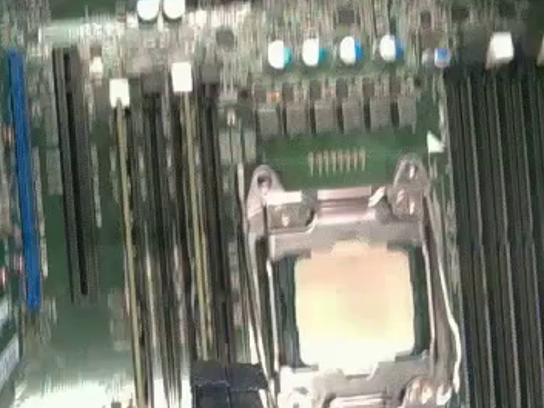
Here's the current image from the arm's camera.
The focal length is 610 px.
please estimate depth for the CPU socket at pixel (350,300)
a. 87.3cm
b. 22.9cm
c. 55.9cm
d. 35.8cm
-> b
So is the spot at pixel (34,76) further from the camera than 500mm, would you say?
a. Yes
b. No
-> b
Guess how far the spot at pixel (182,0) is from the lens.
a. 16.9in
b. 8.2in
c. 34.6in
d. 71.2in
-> b
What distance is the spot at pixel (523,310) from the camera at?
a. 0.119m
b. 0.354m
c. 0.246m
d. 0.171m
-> c
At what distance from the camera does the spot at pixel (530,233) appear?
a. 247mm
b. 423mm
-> a
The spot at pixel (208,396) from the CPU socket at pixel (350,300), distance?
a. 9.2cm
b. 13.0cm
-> a
